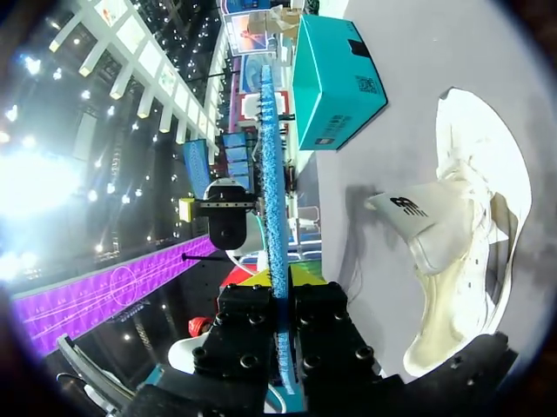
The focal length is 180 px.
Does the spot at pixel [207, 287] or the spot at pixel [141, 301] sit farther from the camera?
spot at pixel [207, 287]
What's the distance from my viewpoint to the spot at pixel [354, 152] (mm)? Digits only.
491
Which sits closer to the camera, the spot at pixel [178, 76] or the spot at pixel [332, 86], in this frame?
spot at pixel [332, 86]
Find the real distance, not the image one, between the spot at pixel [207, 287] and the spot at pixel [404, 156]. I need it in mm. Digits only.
8364
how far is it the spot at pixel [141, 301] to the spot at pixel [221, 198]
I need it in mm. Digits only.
6955
